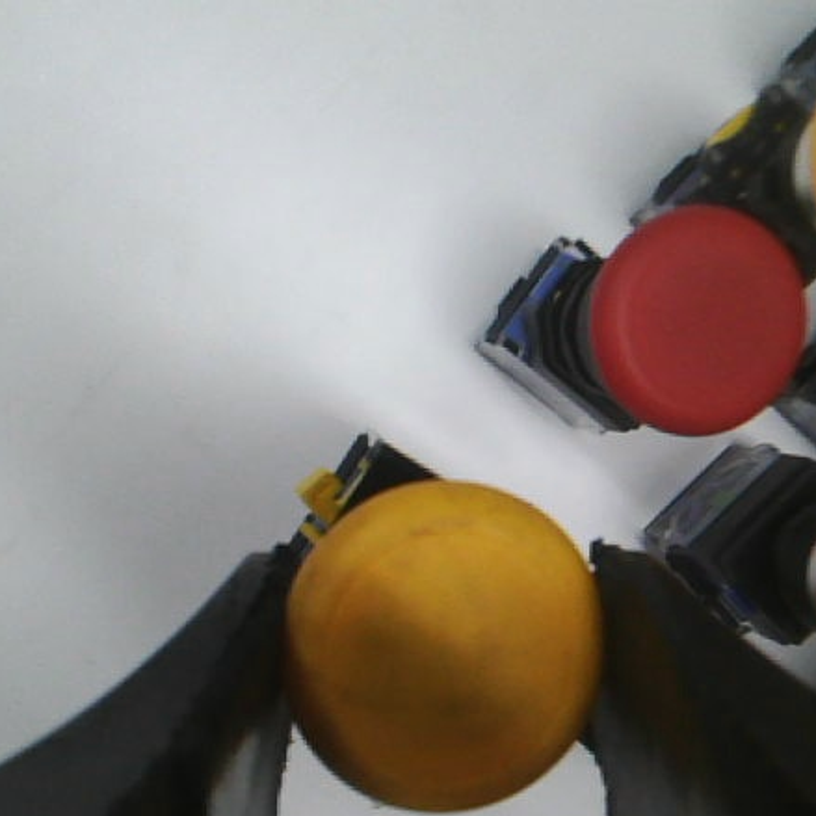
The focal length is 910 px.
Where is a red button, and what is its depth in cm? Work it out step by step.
Position in the image: (696, 298)
Endpoints: (698, 207), (698, 434)
Size in the image = 434 - 207 = 227 px
Actual size ≈ 3.8 cm
Distance = focal length × actual size / size in the image = 910 × 3.8 / 227 = 15.2 cm
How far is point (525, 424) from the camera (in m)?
0.225
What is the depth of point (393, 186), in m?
0.217
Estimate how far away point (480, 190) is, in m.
0.221
